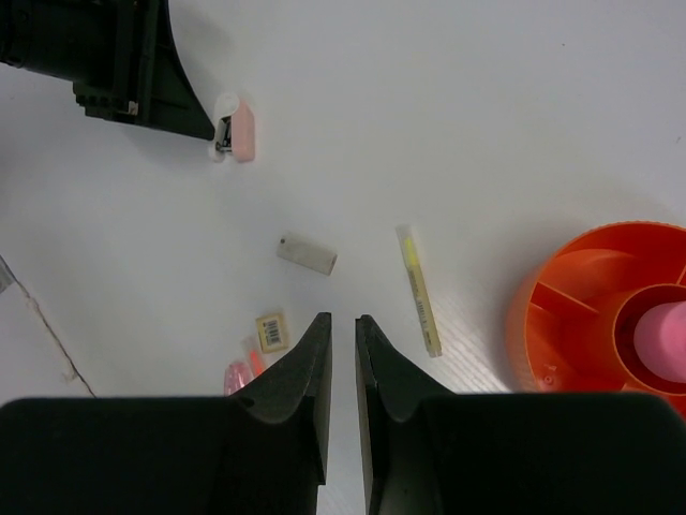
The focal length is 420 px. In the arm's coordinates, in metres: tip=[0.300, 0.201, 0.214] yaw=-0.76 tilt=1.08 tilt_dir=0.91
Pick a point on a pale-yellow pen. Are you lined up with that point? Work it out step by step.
Pale-yellow pen: pixel (418, 290)
Going straight down, the gripper lands at: (390, 342)
Gap right in the image: about 0.027 m
Gap up in the image: about 0.045 m
Image right, in the arm's axes = (cos(yaw), sin(yaw)) = (cos(-0.76), sin(-0.76)) = (0.725, -0.689)
Image up, in the arm's axes = (-sin(yaw), cos(yaw)) = (0.689, 0.725)
Move = gap right * image right + gap up * image up = 0.027 * (0.725, -0.689) + 0.045 * (0.689, 0.725) = (0.051, 0.014) m
Target = tip + move = (0.300, 0.201) + (0.051, 0.014) = (0.351, 0.215) m
Length of the move = sqrt(0.051^2 + 0.014^2) = 0.053 m
Lined up (within 0.02 m)? 0.053 >= 0.02, so no
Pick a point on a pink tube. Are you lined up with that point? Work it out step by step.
Pink tube: pixel (659, 335)
Going straight down, the gripper lands at: (390, 342)
Gap right in the image: about 0.144 m
Gap up in the image: about -0.002 m
Image right, in the arm's axes = (cos(yaw), sin(yaw)) = (cos(-0.76), sin(-0.76)) = (0.725, -0.689)
Image up, in the arm's axes = (-sin(yaw), cos(yaw)) = (0.689, 0.725)
Move = gap right * image right + gap up * image up = 0.144 * (0.725, -0.689) + (-0.002) * (0.689, 0.725) = (0.103, -0.101) m
Target = tip + move = (0.300, 0.201) + (0.103, -0.101) = (0.403, 0.100) m
Length of the move = sqrt(0.103^2 + (-0.101)^2) = 0.144 m
Lined up (within 0.02 m)? 0.144 >= 0.02, so no
